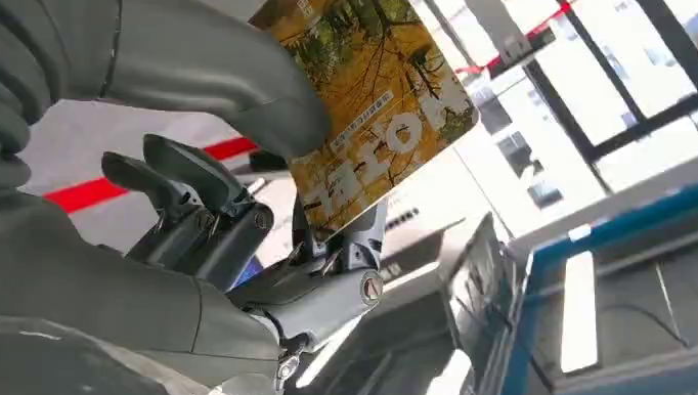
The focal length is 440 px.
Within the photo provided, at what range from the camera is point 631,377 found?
209.4 cm

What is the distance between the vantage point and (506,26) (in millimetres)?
3160

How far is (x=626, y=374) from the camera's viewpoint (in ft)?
6.95

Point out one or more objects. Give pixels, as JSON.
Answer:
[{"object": "yellow card", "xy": [374, 84]}]

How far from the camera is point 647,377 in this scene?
6.708 ft

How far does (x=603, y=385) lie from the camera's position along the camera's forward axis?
2.17 metres

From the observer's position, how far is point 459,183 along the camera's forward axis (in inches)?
208.14

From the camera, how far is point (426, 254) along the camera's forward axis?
5.41 metres

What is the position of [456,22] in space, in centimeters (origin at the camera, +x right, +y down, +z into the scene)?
(95.5, -155.8, 396.6)

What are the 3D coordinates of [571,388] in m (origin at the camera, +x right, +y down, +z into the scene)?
(1.131, 0.972, 2.282)

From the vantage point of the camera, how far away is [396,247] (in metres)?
5.60
